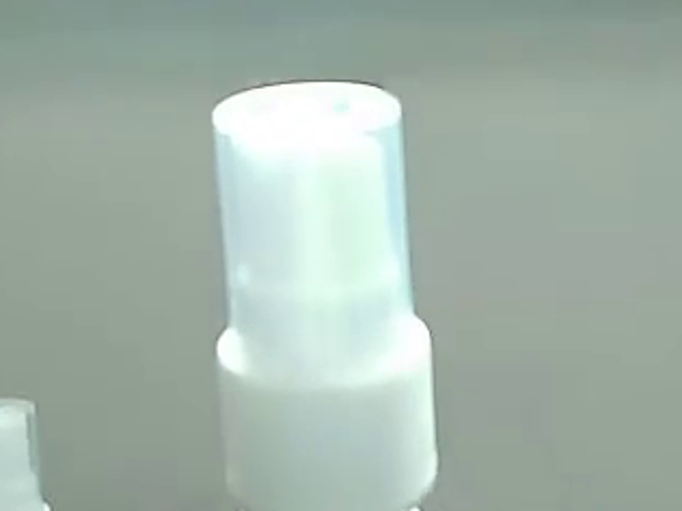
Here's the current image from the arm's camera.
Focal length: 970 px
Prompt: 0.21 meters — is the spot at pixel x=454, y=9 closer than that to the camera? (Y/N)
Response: N

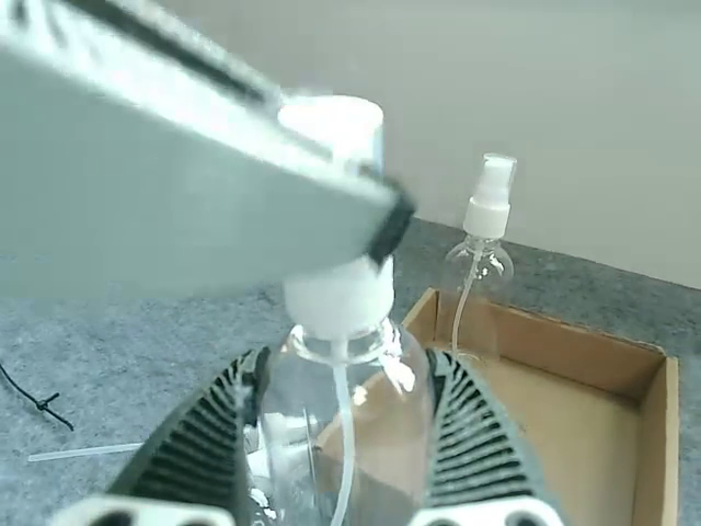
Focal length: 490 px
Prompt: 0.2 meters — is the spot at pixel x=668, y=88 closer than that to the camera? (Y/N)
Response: N

